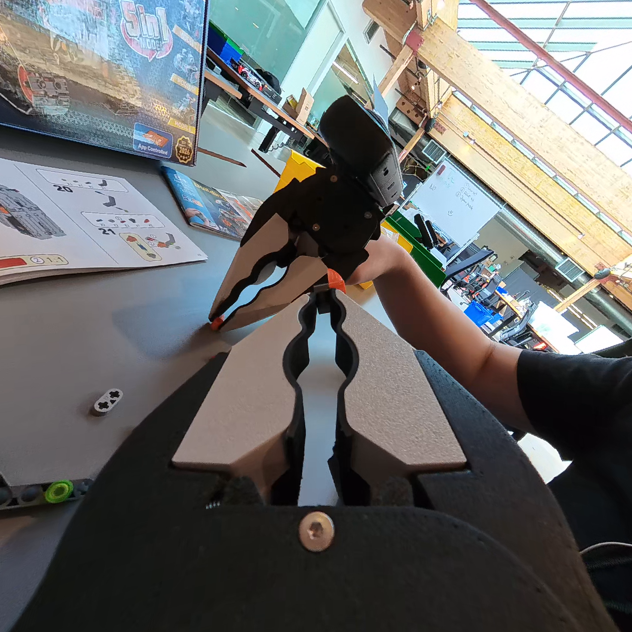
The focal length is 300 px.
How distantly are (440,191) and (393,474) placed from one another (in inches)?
164.45

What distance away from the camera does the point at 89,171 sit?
0.992ft

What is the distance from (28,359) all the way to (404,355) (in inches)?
7.11

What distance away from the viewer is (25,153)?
0.263 m

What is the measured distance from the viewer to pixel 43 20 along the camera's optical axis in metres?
0.236

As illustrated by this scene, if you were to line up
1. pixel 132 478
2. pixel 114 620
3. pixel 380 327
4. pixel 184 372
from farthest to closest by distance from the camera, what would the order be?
pixel 184 372 → pixel 380 327 → pixel 132 478 → pixel 114 620

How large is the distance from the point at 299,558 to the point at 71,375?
168mm

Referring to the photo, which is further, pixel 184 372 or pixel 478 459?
pixel 184 372

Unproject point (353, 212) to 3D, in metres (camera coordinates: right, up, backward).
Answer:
(0.031, 0.082, -0.240)

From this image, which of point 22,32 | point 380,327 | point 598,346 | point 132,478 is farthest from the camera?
point 598,346

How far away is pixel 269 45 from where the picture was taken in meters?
4.990

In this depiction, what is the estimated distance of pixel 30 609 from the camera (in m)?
0.046

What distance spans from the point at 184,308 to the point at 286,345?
0.581 ft

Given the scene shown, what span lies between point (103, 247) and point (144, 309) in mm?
61

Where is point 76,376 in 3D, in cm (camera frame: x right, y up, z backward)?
(-12.4, -3.2, -16.2)

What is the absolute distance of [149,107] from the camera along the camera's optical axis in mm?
332

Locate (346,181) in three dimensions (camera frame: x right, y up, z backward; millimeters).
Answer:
(25, 107, -242)

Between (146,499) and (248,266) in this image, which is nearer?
(146,499)

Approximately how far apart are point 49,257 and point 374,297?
0.495m

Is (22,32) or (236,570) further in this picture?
(22,32)

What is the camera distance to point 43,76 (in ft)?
0.809

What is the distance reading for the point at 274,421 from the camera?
7.3 cm

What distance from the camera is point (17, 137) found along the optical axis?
27.1cm
